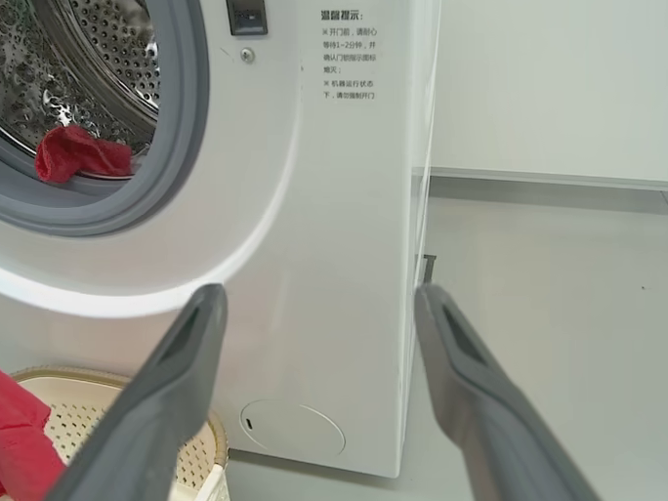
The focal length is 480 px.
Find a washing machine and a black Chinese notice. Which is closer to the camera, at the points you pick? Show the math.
Washing machine: at (204, 29), depth ≈ 27.9 cm
Black Chinese notice: at (347, 32), depth ≈ 24.5 cm
Depths: 24.5 < 27.9
Closer: black Chinese notice
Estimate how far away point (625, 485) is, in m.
0.487
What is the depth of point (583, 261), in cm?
78.3
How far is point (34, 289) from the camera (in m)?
0.448
